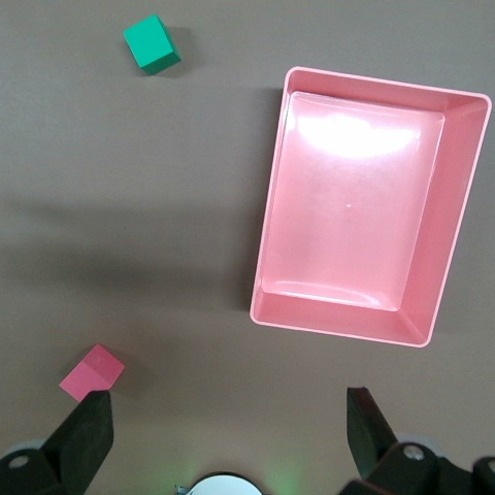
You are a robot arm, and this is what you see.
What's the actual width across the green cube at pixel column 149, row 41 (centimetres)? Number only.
5.2
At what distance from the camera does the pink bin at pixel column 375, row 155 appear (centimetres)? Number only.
57.1
